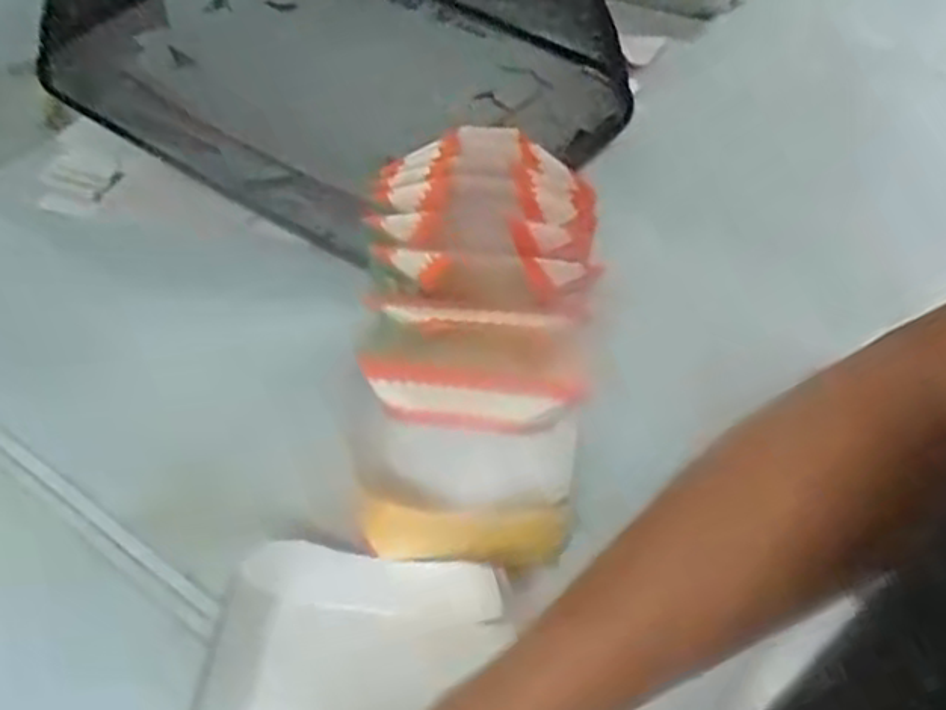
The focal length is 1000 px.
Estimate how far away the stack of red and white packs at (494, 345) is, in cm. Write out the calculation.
Edges: (494, 126), (460, 559)
True size ≈ 22.0 cm
Size in the image = sqrt((494 - 460)^2 + (559 - 126)^2) = 434 px
Depth = focal length * true size / size in the image = 1000 * 22.0 / 434 = 50.7 cm
